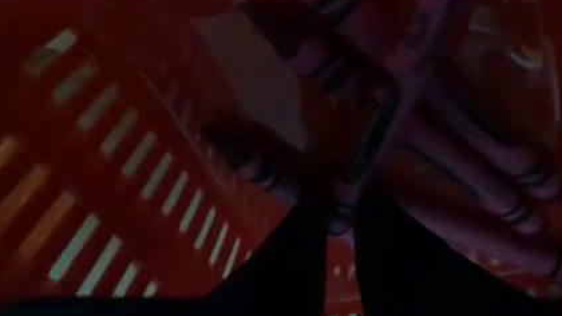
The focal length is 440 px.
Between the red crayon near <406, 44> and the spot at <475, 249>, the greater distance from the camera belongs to the spot at <475, 249>.
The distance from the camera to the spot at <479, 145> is 9.9 centimetres.
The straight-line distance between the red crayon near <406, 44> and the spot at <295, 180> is 4.6 centimetres.
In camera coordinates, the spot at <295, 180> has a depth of 11.3 centimetres.
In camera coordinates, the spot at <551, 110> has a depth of 9.4 centimetres.
